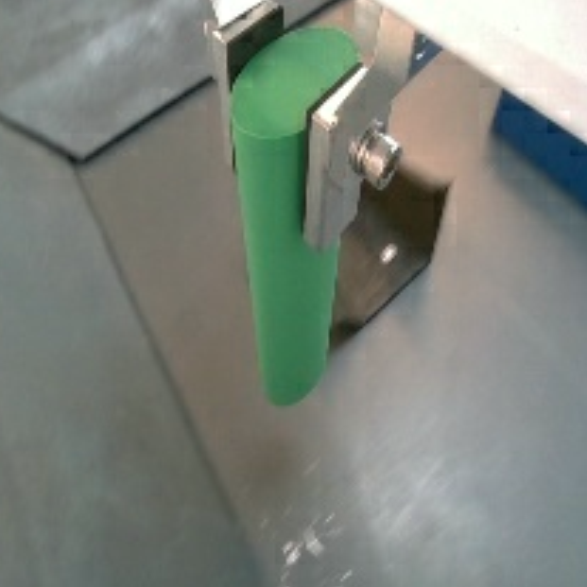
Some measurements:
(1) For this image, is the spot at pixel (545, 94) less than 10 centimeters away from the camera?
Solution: yep
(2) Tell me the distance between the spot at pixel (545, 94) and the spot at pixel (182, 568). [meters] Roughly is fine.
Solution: Around 0.26 meters.
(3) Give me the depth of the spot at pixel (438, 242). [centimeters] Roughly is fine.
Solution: Somewhere near 39 centimeters.
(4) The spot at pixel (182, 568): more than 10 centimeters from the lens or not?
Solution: yep
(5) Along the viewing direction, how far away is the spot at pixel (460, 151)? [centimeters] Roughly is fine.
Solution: Somewhere near 43 centimeters.
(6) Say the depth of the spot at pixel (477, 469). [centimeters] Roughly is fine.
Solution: Estimated at 31 centimeters.
